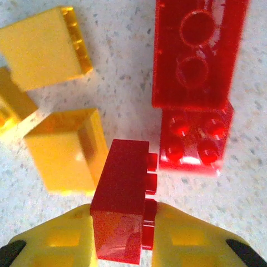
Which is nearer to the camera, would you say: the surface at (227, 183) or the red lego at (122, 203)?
the red lego at (122, 203)
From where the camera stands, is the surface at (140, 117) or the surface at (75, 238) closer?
the surface at (75, 238)
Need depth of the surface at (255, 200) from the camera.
roughly 14.3 centimetres
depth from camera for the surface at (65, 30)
roughly 9.6 centimetres
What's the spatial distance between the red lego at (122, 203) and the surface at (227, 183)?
roughly 9.0 centimetres
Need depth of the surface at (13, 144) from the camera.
roughly 15.4 centimetres
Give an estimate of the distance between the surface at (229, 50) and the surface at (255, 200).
roughly 10.5 centimetres
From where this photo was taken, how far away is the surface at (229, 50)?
roughly 8.2 centimetres
